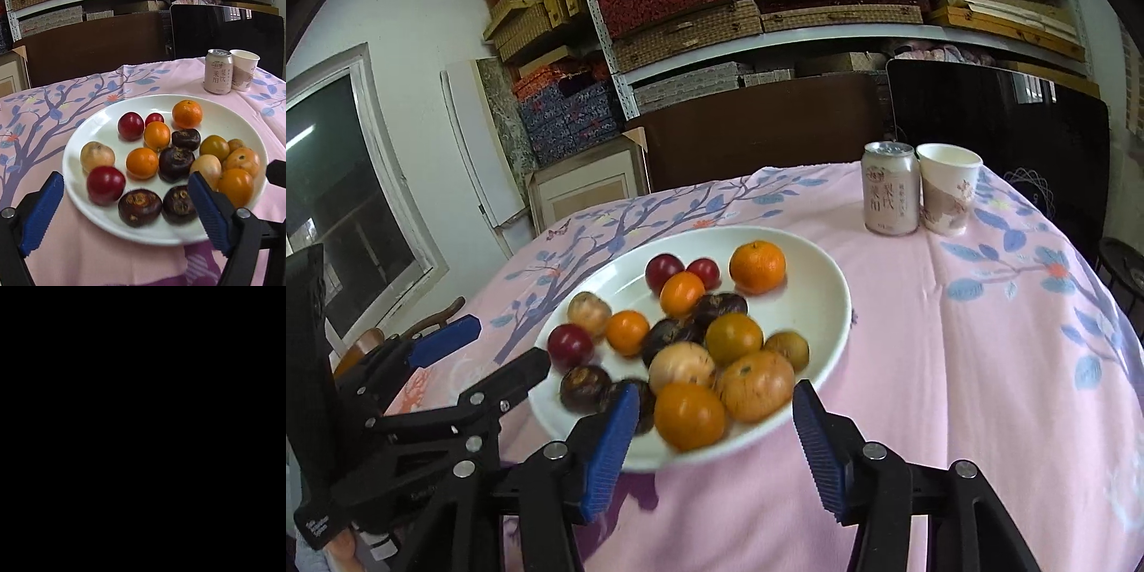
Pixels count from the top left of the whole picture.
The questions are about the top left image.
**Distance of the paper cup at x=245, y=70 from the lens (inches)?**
14.1in.

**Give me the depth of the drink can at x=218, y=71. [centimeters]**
36.0cm.

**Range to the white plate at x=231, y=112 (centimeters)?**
27.6cm.

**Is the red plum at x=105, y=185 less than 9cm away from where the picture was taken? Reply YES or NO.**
NO.

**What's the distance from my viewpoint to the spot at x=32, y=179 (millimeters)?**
237mm.

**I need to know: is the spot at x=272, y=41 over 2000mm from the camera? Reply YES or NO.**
NO.

